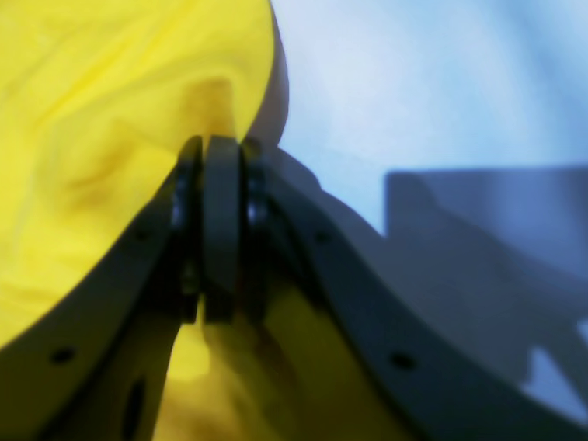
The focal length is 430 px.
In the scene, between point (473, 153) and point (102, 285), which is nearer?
point (102, 285)

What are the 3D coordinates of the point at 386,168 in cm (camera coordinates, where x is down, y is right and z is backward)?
(-1.4, 2.4, -11.8)

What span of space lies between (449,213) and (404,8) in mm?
54

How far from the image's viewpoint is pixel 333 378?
0.229 feet

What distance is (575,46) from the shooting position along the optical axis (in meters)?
0.11

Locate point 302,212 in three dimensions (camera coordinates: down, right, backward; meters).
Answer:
(-0.002, 0.001, -0.090)

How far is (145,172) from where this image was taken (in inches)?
4.98

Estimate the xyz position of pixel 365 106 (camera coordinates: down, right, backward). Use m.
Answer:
(-0.031, 0.019, -0.118)

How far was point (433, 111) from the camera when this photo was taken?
0.375 ft

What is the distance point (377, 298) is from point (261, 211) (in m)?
0.03

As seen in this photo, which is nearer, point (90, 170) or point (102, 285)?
point (102, 285)

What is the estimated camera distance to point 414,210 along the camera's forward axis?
118 mm

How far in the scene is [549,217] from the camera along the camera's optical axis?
0.11 m

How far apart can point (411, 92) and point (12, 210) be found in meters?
0.14

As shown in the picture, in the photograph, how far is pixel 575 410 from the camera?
115 millimetres

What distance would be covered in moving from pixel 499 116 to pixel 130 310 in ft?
0.32

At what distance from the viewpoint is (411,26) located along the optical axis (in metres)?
0.11

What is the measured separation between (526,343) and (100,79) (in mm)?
141

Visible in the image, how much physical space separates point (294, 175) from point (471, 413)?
0.267ft

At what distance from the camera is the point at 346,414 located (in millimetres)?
67

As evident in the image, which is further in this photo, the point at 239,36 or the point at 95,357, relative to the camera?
the point at 239,36
